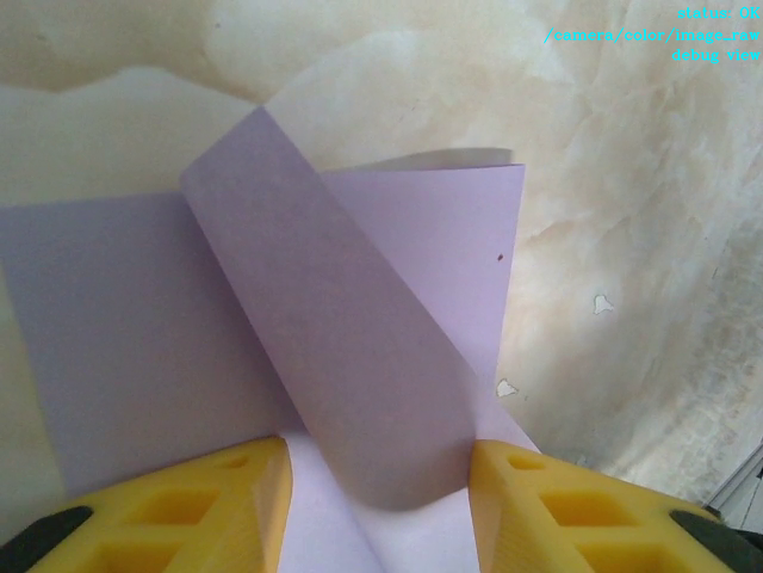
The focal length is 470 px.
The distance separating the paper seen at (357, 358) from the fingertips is 3 cm.
